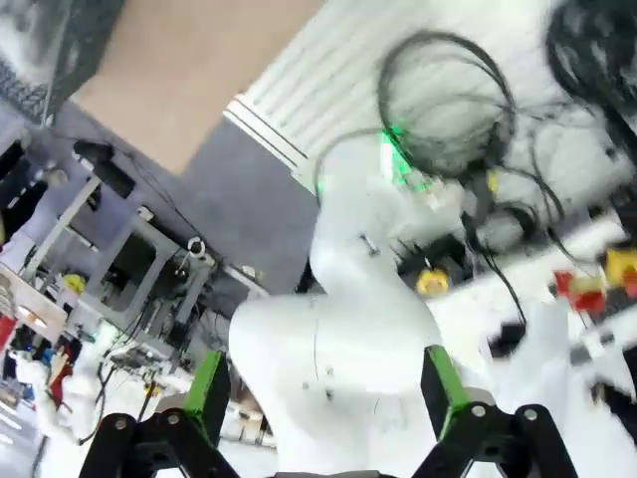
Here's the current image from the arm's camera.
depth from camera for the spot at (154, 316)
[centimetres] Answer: 210 centimetres
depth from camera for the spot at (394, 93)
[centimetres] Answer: 52 centimetres
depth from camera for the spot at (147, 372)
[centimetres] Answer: 214 centimetres
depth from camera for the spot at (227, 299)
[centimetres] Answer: 275 centimetres
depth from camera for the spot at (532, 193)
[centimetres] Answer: 58 centimetres
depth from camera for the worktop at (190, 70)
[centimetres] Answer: 41 centimetres
